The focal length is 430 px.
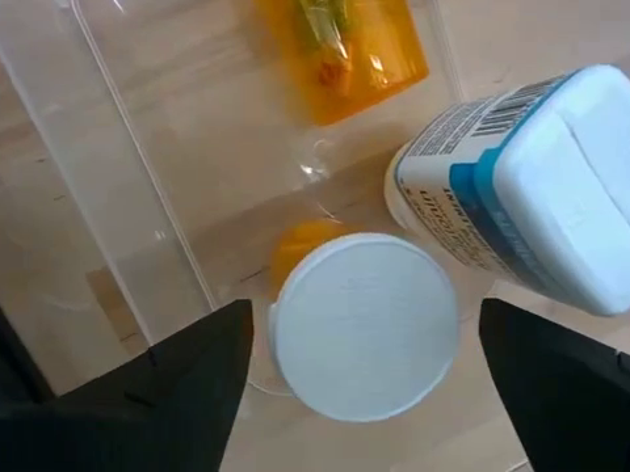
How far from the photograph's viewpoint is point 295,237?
0.163 meters

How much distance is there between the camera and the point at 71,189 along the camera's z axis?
0.151 meters

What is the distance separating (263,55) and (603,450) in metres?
0.146

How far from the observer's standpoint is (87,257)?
6.17 inches

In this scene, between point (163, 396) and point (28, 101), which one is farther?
point (28, 101)

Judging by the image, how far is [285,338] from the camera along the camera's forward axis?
10.4 centimetres

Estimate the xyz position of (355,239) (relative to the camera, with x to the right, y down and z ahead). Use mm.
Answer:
(10, 1, 102)

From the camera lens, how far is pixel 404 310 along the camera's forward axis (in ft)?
0.341

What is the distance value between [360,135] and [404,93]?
0.024m

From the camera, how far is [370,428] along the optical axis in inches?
7.76

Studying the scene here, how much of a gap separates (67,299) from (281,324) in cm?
10.0

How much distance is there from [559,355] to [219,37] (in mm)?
140

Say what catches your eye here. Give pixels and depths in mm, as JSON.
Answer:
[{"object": "orange pill bottle", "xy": [347, 47], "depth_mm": 128}, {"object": "white-capped bottle", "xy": [364, 321], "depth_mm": 104}, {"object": "white bottle", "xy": [557, 184], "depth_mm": 85}]

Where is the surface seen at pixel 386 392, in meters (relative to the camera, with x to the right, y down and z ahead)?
(0.018, 0.040, 0.108)

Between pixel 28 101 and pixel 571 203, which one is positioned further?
pixel 28 101

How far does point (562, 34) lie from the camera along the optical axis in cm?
17.0

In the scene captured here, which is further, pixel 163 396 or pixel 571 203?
pixel 571 203

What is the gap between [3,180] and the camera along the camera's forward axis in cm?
14.7
